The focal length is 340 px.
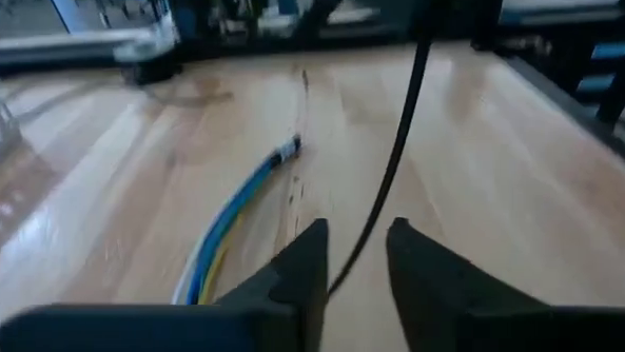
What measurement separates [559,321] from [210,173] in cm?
23.8

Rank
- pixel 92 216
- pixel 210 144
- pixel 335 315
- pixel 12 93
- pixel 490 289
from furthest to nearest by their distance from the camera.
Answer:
1. pixel 12 93
2. pixel 210 144
3. pixel 92 216
4. pixel 335 315
5. pixel 490 289

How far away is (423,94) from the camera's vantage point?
32.2 centimetres

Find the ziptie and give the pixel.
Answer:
[403,122]

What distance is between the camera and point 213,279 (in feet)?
0.58

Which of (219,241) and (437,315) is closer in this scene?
(437,315)

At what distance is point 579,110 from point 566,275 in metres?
0.18

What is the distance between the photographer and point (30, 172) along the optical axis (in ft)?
0.90

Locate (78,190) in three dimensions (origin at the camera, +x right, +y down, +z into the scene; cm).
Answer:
(-16.8, 1.0, 24.9)

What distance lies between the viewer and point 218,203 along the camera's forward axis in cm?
22.4

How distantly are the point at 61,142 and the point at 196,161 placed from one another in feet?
0.46

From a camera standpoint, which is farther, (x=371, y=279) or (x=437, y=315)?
(x=371, y=279)

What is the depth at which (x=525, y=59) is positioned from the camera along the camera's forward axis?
0.42 m

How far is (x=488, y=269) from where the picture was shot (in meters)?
0.17

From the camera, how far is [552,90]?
0.30 m

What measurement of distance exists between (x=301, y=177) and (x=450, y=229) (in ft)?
0.34

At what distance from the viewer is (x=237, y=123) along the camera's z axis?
0.31 m

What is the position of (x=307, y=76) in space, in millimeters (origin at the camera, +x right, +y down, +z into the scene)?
(-6, -110, 377)
